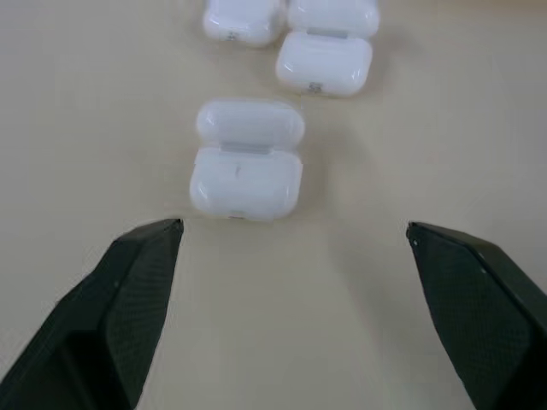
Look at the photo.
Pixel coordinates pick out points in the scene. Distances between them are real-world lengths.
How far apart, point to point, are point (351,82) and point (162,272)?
13.9 cm

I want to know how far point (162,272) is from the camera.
8.2 cm

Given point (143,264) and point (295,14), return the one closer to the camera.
point (143,264)

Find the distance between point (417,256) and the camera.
9.6 cm

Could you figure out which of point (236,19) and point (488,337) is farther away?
point (236,19)

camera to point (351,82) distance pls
17.3 cm

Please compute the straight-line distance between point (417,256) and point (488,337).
3.2 cm

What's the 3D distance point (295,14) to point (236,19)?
3.3 cm

